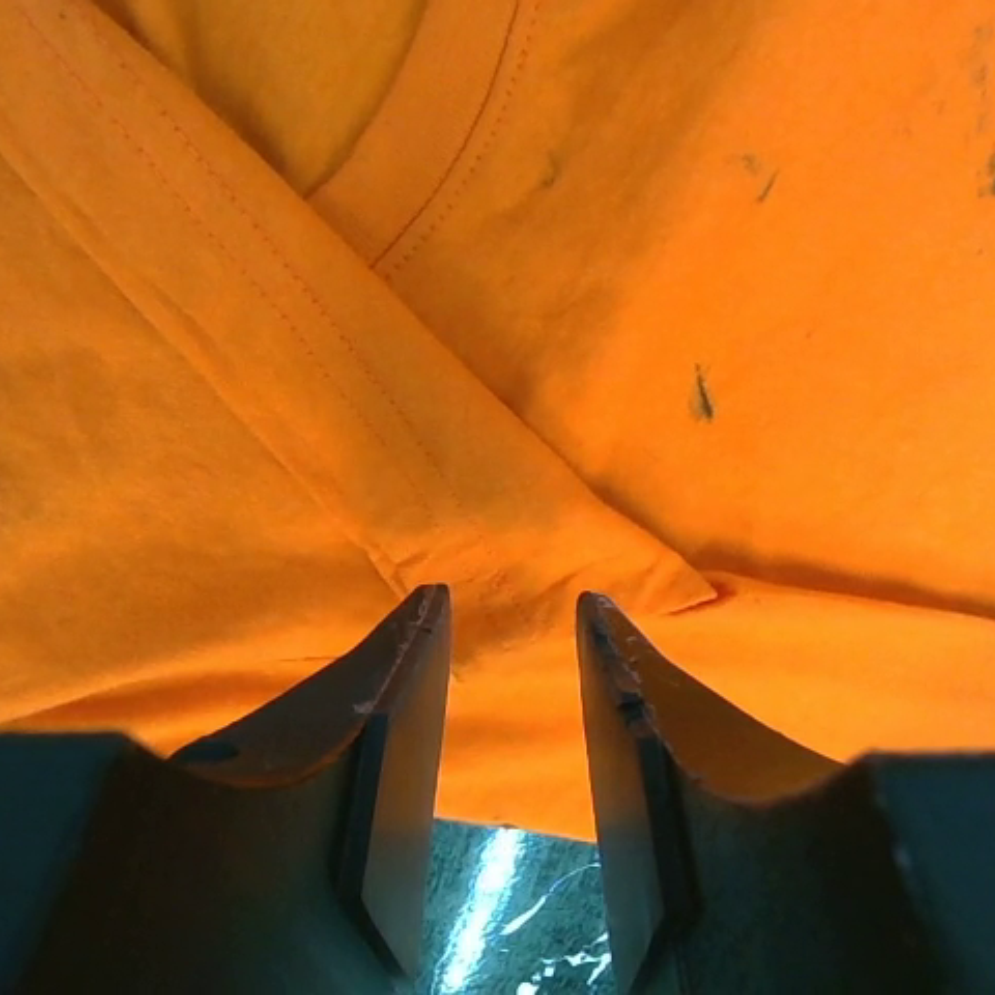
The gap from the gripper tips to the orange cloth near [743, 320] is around 8.2cm.
